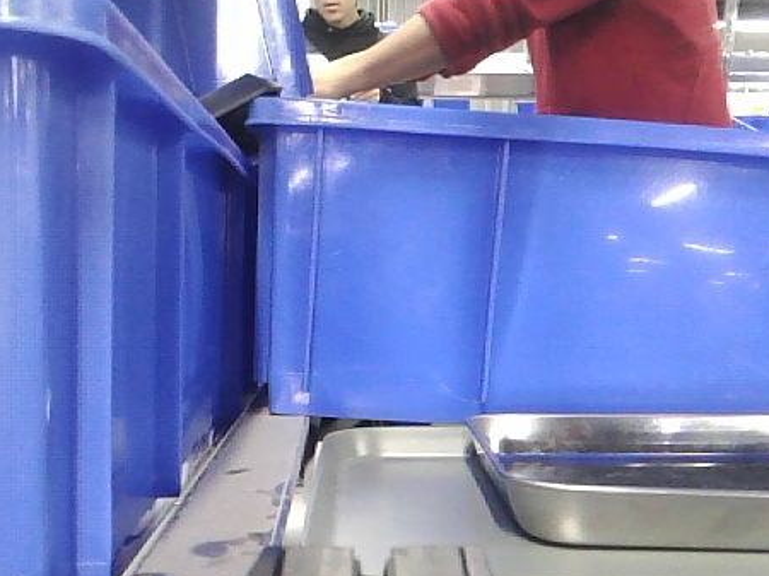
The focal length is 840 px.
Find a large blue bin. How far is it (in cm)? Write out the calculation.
Position in the image: (465, 264)
Endpoints: (588, 118), (588, 411)
Apparent size = 411 − 118 = 293 px
True size ≈ 16.7 cm
Depth = focal length × true size ÷ apparent size = 840 × 16.7 ÷ 293 = 47.9 cm
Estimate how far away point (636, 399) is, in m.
0.503
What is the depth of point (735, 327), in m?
0.509
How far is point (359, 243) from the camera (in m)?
0.472
